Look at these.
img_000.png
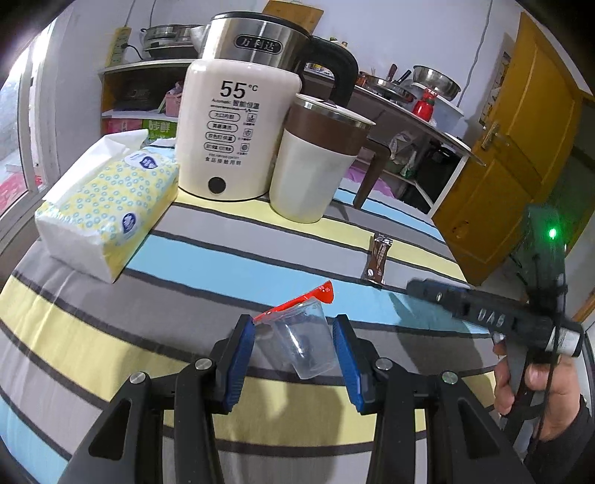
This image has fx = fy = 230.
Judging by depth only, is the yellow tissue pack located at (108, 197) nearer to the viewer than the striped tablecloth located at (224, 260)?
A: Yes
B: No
A
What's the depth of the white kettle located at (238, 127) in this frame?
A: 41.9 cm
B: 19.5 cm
B
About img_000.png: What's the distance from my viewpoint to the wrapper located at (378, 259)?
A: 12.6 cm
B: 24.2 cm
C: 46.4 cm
B
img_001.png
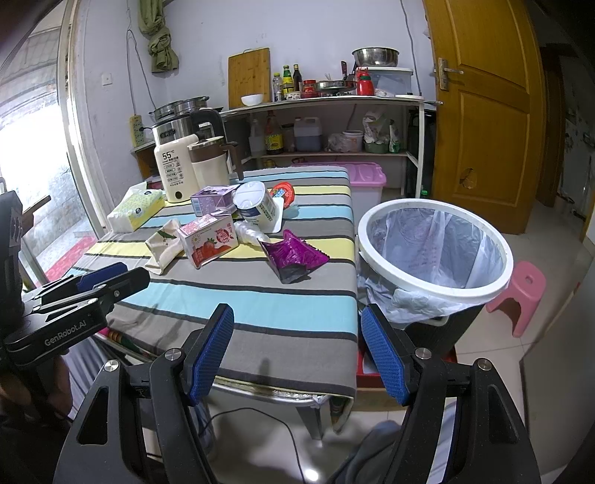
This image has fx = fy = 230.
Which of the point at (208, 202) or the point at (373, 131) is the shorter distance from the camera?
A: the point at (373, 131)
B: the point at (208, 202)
B
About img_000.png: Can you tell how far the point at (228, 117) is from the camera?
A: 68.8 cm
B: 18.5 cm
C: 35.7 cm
B
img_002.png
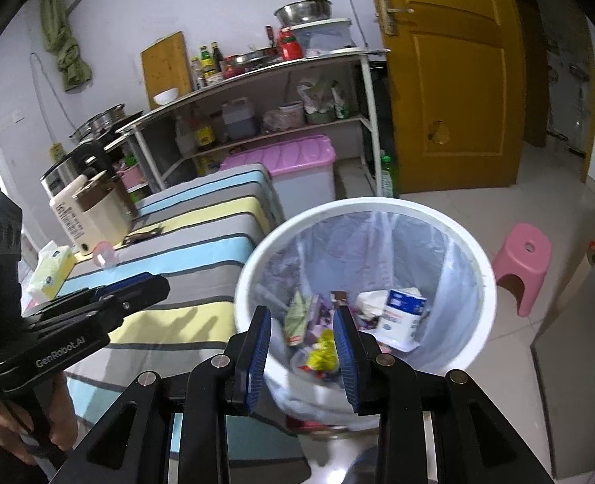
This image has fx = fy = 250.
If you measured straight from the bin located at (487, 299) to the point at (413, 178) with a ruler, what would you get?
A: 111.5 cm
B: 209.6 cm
A
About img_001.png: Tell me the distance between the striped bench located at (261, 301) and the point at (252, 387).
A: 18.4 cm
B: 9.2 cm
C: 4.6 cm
B
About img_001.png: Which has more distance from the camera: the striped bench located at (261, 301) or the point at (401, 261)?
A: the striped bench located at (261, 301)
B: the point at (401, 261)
B
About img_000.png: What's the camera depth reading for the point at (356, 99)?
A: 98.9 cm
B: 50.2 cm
A
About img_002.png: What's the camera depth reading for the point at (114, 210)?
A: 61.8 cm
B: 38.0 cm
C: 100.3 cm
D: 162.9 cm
B
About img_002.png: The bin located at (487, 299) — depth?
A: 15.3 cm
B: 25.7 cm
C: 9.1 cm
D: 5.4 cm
A
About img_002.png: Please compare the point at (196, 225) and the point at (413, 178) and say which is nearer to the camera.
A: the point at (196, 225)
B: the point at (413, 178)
A
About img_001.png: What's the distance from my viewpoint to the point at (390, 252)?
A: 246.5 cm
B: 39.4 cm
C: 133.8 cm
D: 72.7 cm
B
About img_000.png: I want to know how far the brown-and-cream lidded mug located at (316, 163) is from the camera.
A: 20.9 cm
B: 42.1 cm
A
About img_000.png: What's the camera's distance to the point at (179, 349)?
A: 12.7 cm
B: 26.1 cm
A
